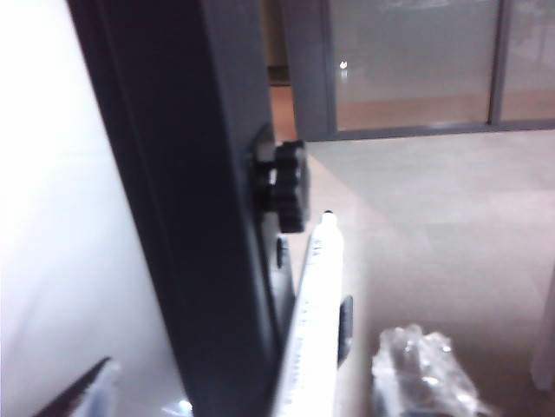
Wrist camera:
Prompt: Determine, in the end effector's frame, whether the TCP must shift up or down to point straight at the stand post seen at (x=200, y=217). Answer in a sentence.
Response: In the gripper's frame, the vertical direction toward the stand post seen at (x=200, y=217) is up.

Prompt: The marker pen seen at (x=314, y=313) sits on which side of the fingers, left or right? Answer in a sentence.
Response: Relative to the gripper, the marker pen seen at (x=314, y=313) is on the right.

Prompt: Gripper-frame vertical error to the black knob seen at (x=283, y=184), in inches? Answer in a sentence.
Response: For the arm to point straight at the black knob seen at (x=283, y=184), its up/down shift in gripper coordinates is 1.5 in up.

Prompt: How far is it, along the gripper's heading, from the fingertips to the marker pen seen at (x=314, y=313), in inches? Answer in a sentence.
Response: Only counting the approach direction, the marker pen seen at (x=314, y=313) is forward of the fingertip plane by 0.9 in.

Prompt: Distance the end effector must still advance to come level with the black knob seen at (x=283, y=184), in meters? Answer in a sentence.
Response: The approach depth from the fingertips to the black knob seen at (x=283, y=184) is about 0.018 m.

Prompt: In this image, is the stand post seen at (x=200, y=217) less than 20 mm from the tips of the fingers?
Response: No

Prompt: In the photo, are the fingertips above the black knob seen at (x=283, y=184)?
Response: No.

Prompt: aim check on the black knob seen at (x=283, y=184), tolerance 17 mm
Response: No

